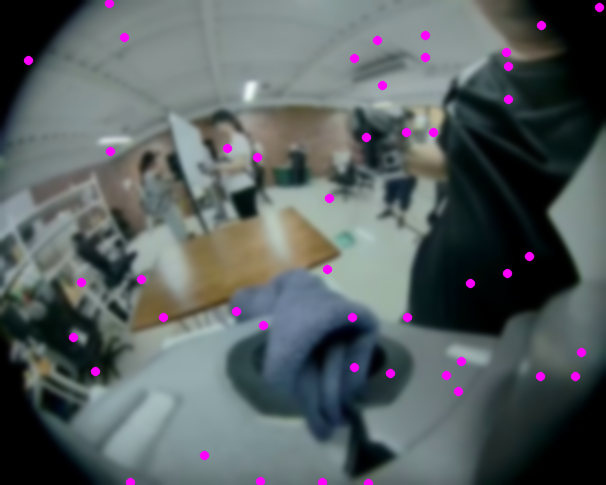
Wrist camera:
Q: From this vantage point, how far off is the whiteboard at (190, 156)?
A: About 109cm
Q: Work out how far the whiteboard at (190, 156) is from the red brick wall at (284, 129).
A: About 334cm
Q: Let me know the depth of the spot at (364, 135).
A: About 18cm
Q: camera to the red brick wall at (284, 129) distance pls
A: About 343cm
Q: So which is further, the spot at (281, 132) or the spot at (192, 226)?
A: The spot at (281, 132)
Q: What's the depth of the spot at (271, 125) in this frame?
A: About 325cm
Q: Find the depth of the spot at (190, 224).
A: About 266cm
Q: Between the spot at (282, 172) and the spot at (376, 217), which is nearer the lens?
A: The spot at (376, 217)
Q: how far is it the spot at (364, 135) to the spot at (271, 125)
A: About 447cm
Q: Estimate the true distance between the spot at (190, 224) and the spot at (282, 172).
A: About 258cm
